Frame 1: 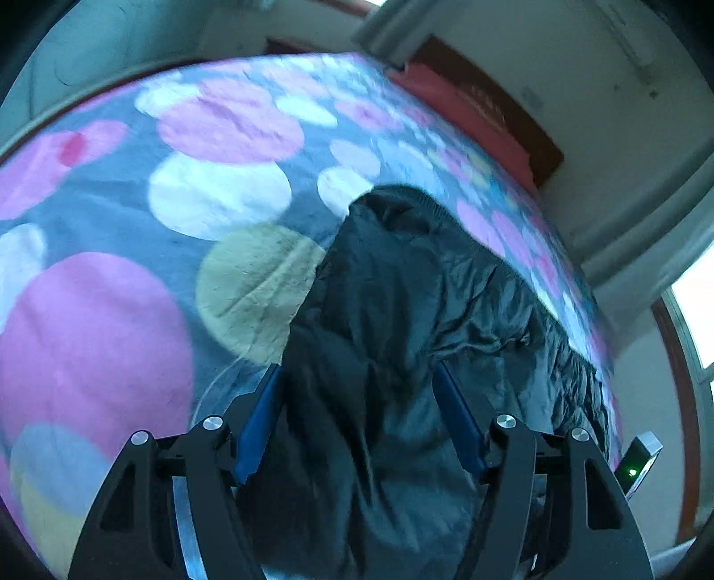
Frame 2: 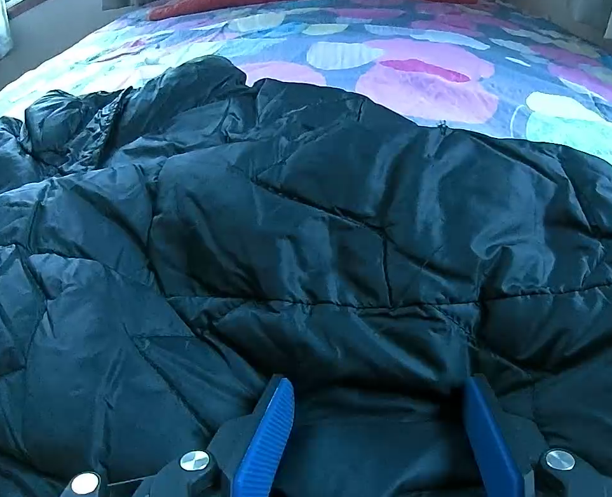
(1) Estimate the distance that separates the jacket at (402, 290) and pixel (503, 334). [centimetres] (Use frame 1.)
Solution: They're about 12.0 centimetres apart.
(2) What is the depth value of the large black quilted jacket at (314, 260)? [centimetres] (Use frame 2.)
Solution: About 12.7 centimetres from the camera.
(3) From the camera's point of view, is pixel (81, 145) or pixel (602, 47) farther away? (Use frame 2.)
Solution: Probably pixel (602, 47).
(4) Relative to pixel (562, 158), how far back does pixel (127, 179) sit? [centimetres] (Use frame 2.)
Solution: That's about 3.1 centimetres.
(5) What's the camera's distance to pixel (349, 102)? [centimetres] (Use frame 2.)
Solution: I'd say 20.4 centimetres.
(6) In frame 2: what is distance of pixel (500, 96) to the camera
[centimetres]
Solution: Somewhere near 28.5 centimetres.
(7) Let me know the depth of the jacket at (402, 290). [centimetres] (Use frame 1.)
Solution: I'd estimate 16.1 centimetres.
